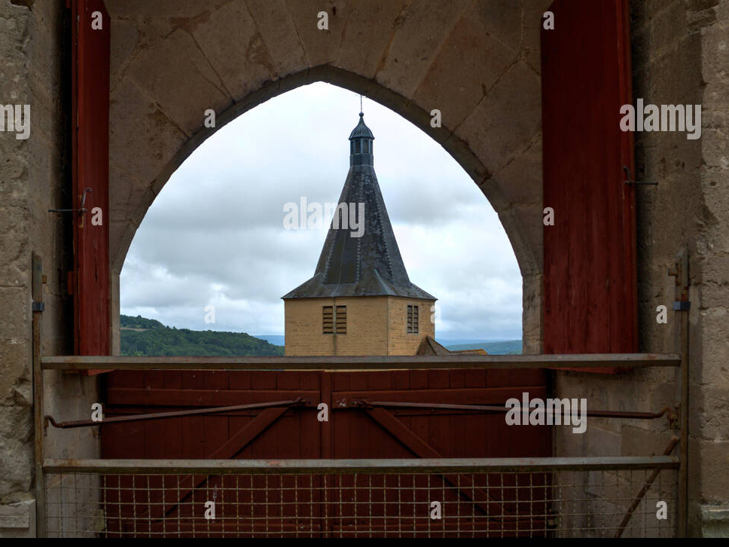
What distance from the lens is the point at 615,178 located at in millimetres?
3355

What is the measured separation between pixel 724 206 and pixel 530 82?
1.91 m

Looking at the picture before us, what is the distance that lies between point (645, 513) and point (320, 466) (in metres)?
1.43

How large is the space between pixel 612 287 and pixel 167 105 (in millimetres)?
2566

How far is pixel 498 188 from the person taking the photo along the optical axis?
14.8ft

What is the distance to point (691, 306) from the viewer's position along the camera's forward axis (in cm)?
288

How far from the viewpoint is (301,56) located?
4.44m

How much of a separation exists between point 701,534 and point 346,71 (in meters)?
2.96

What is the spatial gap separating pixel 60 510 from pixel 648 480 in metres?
2.32

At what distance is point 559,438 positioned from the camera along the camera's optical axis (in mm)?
4533

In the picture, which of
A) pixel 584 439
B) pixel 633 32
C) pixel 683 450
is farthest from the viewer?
pixel 584 439

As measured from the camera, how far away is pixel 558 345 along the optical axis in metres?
4.15

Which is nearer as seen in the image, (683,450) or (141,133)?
(683,450)

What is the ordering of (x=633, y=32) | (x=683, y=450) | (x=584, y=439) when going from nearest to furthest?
(x=683, y=450) → (x=633, y=32) → (x=584, y=439)

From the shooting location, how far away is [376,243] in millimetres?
25414

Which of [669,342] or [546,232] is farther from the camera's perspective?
[546,232]

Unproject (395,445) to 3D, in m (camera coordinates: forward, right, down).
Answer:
(4.61, 0.18, 1.01)

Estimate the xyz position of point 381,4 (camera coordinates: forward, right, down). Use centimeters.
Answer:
(449, 10, -156)

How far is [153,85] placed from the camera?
14.1 ft

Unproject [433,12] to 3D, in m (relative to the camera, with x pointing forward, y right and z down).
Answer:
(4.50, 0.40, -1.51)

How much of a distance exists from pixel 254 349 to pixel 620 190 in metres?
35.7

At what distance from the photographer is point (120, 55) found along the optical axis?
430 cm

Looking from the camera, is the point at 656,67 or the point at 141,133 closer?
the point at 656,67
